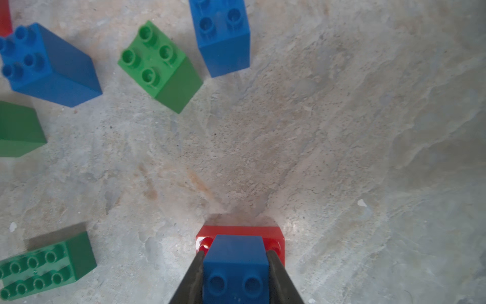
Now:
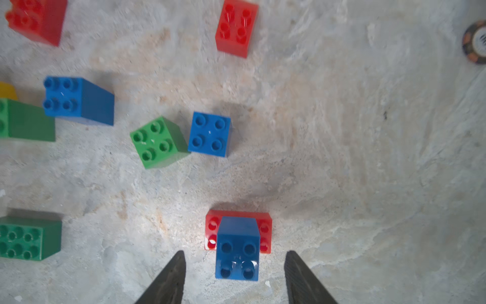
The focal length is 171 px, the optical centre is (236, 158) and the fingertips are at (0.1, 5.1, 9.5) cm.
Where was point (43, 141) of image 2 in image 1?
[34, 145]
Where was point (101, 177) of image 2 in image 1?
[111, 160]
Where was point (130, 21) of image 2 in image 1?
out of view
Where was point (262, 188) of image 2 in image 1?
[309, 84]
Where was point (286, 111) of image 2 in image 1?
out of view
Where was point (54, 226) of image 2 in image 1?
[78, 236]
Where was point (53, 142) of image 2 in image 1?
[45, 144]
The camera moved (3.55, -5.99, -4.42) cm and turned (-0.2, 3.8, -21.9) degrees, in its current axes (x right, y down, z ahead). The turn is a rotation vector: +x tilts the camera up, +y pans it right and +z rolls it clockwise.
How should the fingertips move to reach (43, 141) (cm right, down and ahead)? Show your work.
Match in image 1: (34, 145)
Lens distortion: small
Without the rotation = (34, 145) rotated by (0.2, -3.8, 21.9) degrees = (26, 60)
Shift in y = 60 - 141 = -81 px
Pixels from centre = 60 - 158 = -98 px
Depth = (focal length × move down - pixels from centre × move ahead) / shift = (171 × (-5.99) - (-98) × (-4.42)) / (-81) = (-1024.29 - 433.16) / (-81) = -1457.45 / (-81) = 18.0 cm
Right of the camera = (x - centre x) × depth / focal length = (43 - 236) × 18.0 / 171 = -20.3 cm
Down from the camera = (y - centre y) × depth / focal length = (141 - 158) × 18.0 / 171 = -1.8 cm
From the fingertips = (right, down, depth) - fingertips = (-20.3, -1.8, 18.0) - (0.1, 5.1, 9.5) = (-20.4, -6.9, 8.5) cm
Between the fingers? no
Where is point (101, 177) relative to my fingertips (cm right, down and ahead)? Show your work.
Match in image 1: (111, 160)
Lens distortion: small
Without the rotation = (111, 160) rotated by (0.2, -3.8, 21.9) degrees = (102, 108)
Shift in y = 108 - 177 = -69 px
Pixels from centre = 108 - 158 = -50 px
Depth = (focal length × move down - pixels from centre × move ahead) / shift = (171 × (-5.99) - (-50) × (-4.42)) / (-69) = (-1024.29 - 221) / (-69) = -1245.29 / (-69) = 18.0 cm
Right of the camera = (x - centre x) × depth / focal length = (101 - 236) × 18.0 / 171 = -14.2 cm
Down from the camera = (y - centre y) × depth / focal length = (177 - 158) × 18.0 / 171 = 2.0 cm
From the fingertips = (right, down, depth) - fingertips = (-14.2, 2.0, 18.0) - (0.1, 5.1, 9.5) = (-14.3, -3.1, 8.5) cm
Between the fingers? no
